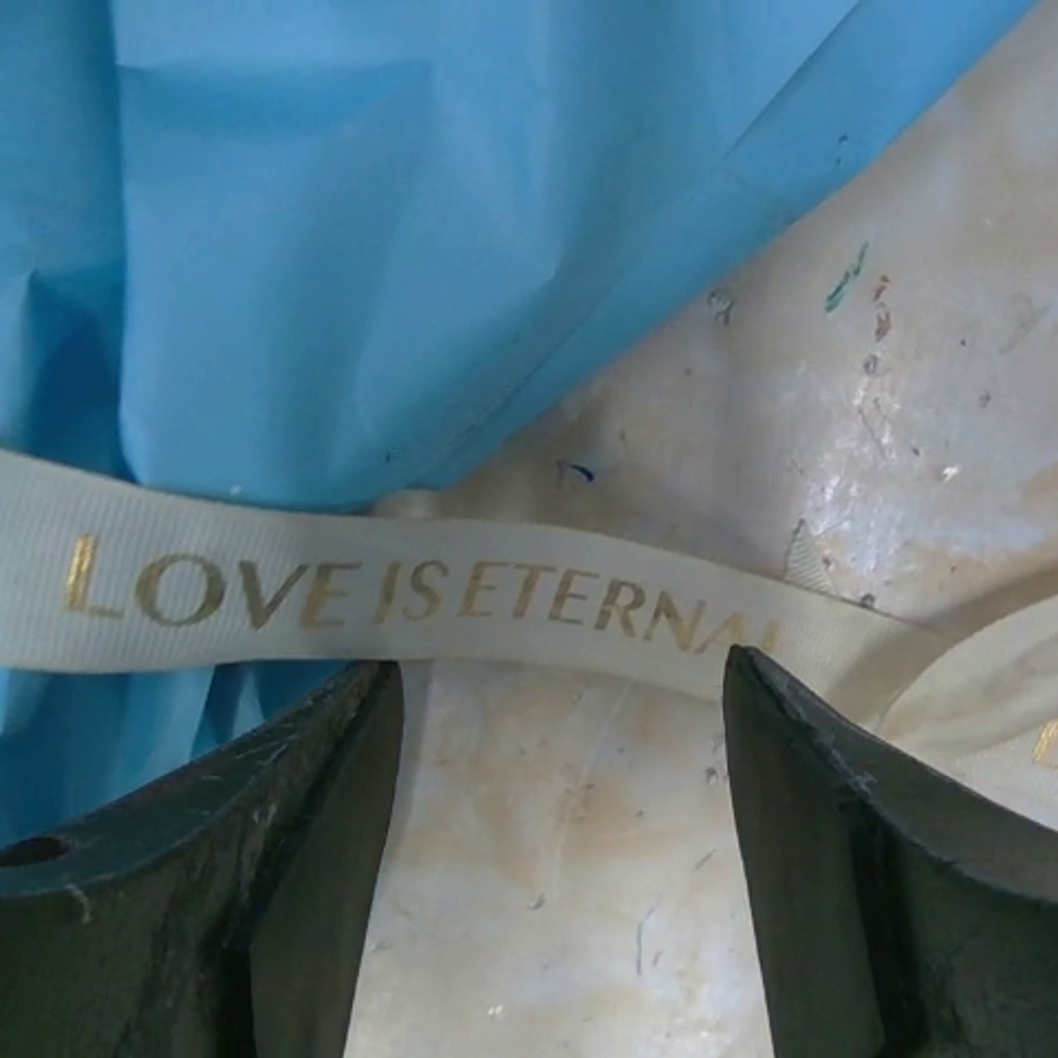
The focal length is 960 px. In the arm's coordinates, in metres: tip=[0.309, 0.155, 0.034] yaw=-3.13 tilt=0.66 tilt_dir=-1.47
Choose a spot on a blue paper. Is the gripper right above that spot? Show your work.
Blue paper: at (219, 252)
Spot straight below the gripper: (564, 653)
Error right in the picture: about -0.034 m
Error up in the picture: about 0.059 m
Picture right, in the arm's axes = (cos(yaw), sin(yaw)) = (cos(-3.13), sin(-3.13)) = (-1.000, -0.012)
Picture up, in the arm's axes = (-sin(yaw), cos(yaw)) = (0.012, -1.000)
Move = error right * picture right + error up * picture up = -0.034 * (-1.000, -0.012) + 0.059 * (0.012, -1.000) = (0.035, -0.059) m
Goal = tip + move = (0.309, 0.155) + (0.035, -0.059) = (0.344, 0.096) m
Length of the move = sqrt(0.035^2 + (-0.059)^2) = 0.069 m
Lined up (within 0.02 m)? 0.069 >= 0.02, so no
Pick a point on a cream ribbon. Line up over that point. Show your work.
Cream ribbon: at (5, 560)
Spot straight below the gripper: (564, 653)
Error right in the picture: about -0.058 m
Error up in the picture: about 0.026 m
Picture right, in the arm's axes = (cos(yaw), sin(yaw)) = (cos(-3.13), sin(-3.13)) = (-1.000, -0.012)
Picture up, in the arm's axes = (-sin(yaw), cos(yaw)) = (0.012, -1.000)
Move = error right * picture right + error up * picture up = -0.058 * (-1.000, -0.012) + 0.026 * (0.012, -1.000) = (0.058, -0.025) m
Goal = tip + move = (0.309, 0.155) + (0.058, -0.025) = (0.367, 0.130) m
Length of the move = sqrt(0.058^2 + (-0.025)^2) = 0.063 m
Lined up before moving (within 0.02 m)? 0.063 >= 0.02, so no
